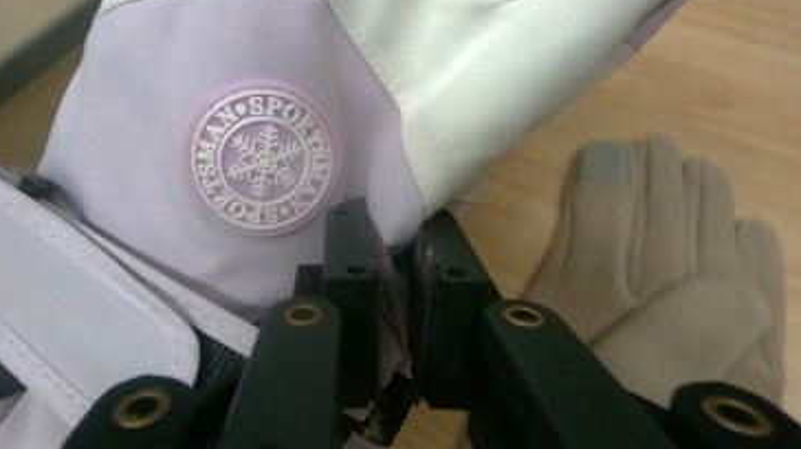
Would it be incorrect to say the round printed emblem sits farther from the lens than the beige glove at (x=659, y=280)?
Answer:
yes
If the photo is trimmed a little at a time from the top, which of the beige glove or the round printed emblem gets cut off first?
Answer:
the round printed emblem
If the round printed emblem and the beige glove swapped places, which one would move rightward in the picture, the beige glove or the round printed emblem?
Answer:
the round printed emblem
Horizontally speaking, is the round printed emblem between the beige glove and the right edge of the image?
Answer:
no
